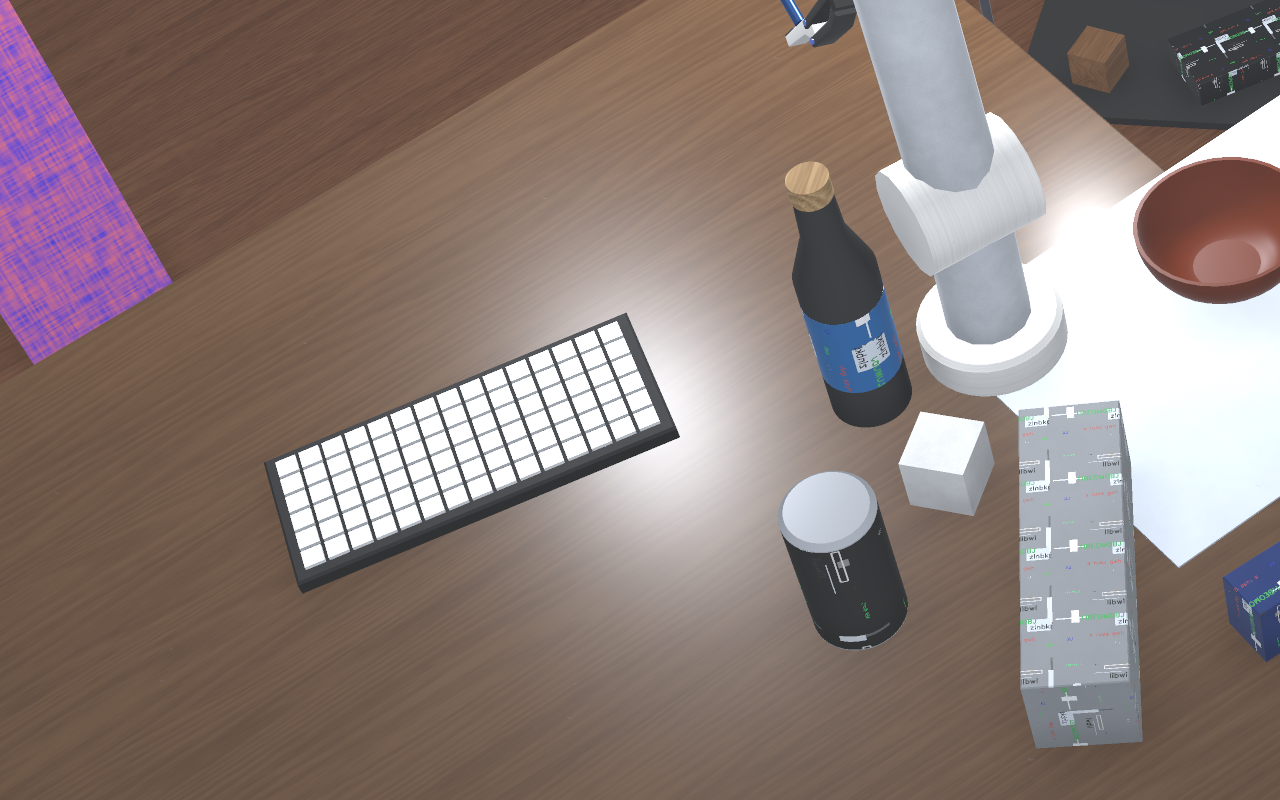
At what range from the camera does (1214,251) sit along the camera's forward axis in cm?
192.7

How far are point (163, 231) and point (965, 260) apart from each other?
6.025 feet

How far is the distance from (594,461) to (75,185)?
4.603ft

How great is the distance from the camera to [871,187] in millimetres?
2064

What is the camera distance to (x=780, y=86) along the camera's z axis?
7.097 feet

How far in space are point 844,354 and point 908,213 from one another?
122 millimetres

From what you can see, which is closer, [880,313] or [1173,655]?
[1173,655]

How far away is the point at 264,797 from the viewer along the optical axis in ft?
6.038

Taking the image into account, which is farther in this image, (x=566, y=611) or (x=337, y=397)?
(x=337, y=397)

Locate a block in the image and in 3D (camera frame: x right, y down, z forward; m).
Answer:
[946, 463], at (0.210, 0.044, 1.813)

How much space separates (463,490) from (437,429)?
67 mm

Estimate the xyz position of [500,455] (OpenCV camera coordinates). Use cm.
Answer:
(-10.4, 4.1, 196.3)

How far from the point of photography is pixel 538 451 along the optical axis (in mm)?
1958

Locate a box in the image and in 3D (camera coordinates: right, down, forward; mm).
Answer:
[1078, 577], at (281, 114, 1695)

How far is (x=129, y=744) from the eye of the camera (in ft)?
6.236

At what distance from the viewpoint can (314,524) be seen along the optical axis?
1.969 meters

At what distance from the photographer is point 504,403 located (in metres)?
1.995

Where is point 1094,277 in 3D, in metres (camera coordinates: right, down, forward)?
(0.334, -0.090, 1.946)

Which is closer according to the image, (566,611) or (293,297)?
(566,611)
